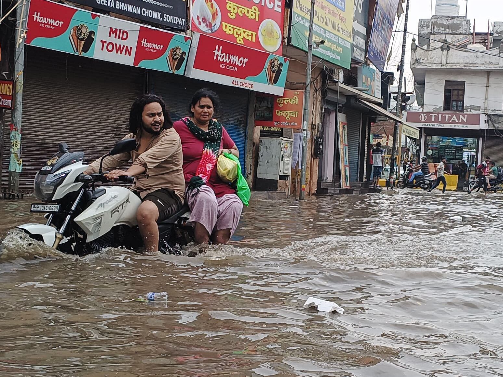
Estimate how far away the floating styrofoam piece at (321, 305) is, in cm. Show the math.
Opposite edges: (305, 301), (344, 311)
Real span ≈ 23.6 cm
Span in pixels = sqrt((344 - 305)^2 + (311 - 301)^2) = 40 px
Focal length ≈ 660 px
Depth = focal length * real span / span in pixels = 660 * 23.6 / 40 = 389.4 cm
